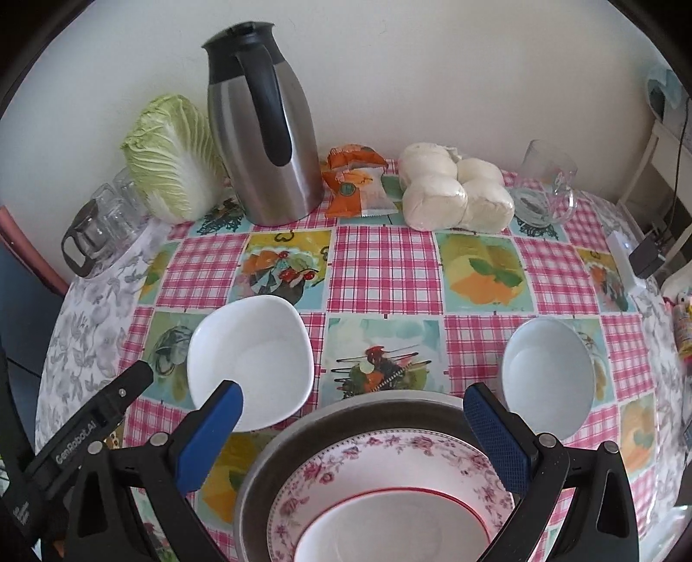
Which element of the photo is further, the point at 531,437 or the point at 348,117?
the point at 348,117

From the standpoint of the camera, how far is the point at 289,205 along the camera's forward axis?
1.072 ft

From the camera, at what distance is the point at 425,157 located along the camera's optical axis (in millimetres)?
291

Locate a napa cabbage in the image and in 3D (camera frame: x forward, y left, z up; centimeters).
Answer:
[172, 160], at (25.4, 23.5, 19.0)

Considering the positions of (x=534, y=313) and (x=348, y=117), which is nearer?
(x=534, y=313)

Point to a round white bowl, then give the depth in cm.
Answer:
(547, 374), 19.9 cm

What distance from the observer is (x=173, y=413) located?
8.98 inches

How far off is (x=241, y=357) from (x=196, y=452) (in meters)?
0.199

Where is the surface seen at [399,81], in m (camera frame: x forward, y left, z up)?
(0.306, -0.078, 0.354)

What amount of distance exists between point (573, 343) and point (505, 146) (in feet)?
1.299

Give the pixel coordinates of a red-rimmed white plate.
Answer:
(389, 523)

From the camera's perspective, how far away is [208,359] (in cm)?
21.2

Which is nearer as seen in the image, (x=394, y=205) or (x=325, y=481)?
(x=325, y=481)

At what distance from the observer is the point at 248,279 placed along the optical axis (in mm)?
304

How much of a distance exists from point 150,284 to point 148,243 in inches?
4.40

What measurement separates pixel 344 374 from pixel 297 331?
68mm

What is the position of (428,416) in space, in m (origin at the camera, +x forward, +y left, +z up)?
(0.168, -0.054, -0.078)

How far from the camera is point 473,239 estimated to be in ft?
1.019

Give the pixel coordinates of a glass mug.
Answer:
(547,186)

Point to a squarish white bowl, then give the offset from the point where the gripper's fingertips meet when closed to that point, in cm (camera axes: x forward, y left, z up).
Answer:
(254,363), offset (12.3, 9.8, -2.3)

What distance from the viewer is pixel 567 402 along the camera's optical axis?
0.177m

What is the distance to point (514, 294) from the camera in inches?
10.58

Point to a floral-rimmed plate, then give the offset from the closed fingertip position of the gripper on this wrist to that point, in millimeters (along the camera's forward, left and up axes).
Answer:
[389,450], offset (43, -27, -70)
